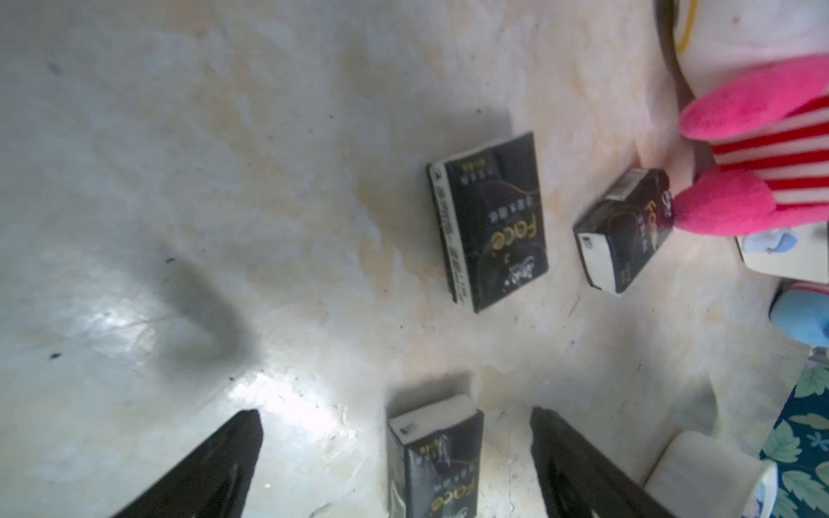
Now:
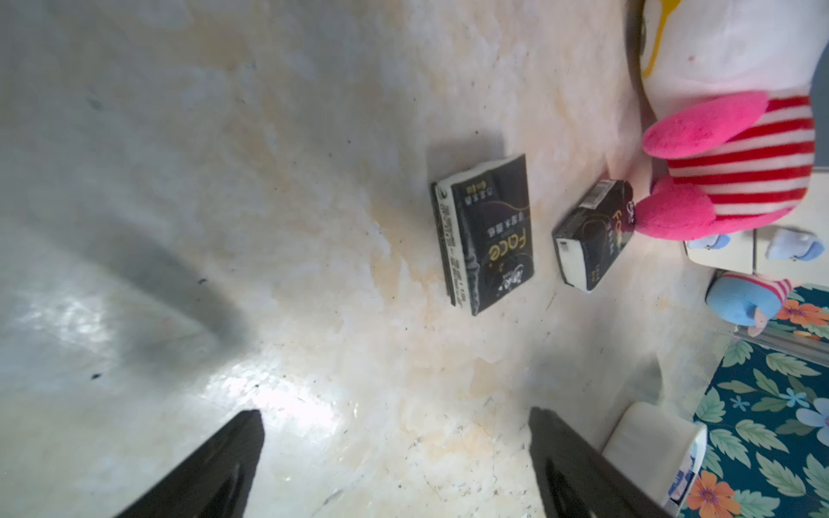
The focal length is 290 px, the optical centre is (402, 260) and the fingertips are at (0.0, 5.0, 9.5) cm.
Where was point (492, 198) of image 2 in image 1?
[493, 178]
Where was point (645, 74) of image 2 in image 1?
[680, 48]
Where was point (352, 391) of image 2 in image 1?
[339, 392]
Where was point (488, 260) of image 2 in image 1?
[490, 248]
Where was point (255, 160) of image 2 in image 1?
[227, 133]
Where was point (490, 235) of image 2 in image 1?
[492, 220]
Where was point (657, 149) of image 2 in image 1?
[697, 129]
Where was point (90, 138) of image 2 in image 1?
[52, 105]
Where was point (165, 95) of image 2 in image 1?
[129, 62]
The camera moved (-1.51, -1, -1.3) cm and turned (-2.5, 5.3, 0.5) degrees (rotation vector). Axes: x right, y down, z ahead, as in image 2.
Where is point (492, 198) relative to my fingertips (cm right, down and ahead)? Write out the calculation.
Match in image 1: (493, 178)
Lens distortion: small
Corrected for the turn = (493, 178) rotated by (2.5, -5.3, -0.5) degrees = (465, 166)
Shift in y = 166 - 198 = -32 px
Pixels from centre = 166 - 260 = -94 px
Depth = (focal length × move down - pixels from centre × move ahead) / shift = (290 × (-1) - (-94) × (-1.3)) / (-32) = (-290 - 122.2) / (-32) = -412.2 / (-32) = 12.9 cm
Right of the camera ≈ 4.0 cm
Down from the camera ≈ -2.6 cm
Offset = (right, down, depth) - fingertips = (4.0, -2.6, 12.9) - (0.0, 5.0, 9.5) = (4.0, -7.6, 3.4) cm
Between the fingers? no
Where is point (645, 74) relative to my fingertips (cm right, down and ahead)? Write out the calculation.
Match in image 1: (680, 48)
Lens distortion: small
Corrected for the turn = (680, 48) rotated by (2.5, -5.3, -0.5) degrees = (638, 44)
Shift in y = 44 - 74 = -30 px
Pixels from centre = 44 - 260 = -216 px
Depth = (focal length × move down - pixels from centre × move ahead) / shift = (290 × (-1) - (-216) × (-1.3)) / (-30) = (-290 - 280.8) / (-30) = -570.8 / (-30) = 19.0 cm
Right of the camera ≈ 16.0 cm
Down from the camera ≈ -11.5 cm
Offset = (right, down, depth) - fingertips = (16.0, -11.5, 19.0) - (0.0, 5.0, 9.5) = (16.0, -16.5, 9.5) cm
Between the fingers? no
